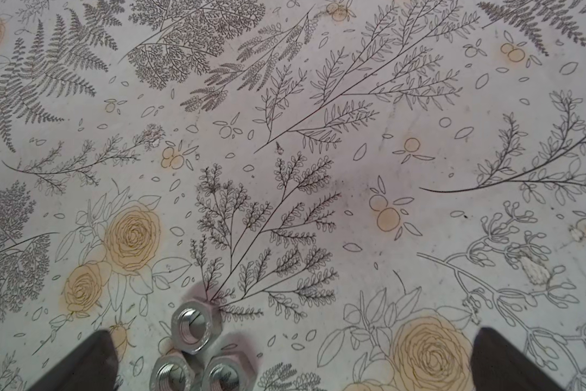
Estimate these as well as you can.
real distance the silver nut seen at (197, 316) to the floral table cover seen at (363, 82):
0.16 meters
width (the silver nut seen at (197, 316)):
0.03 meters
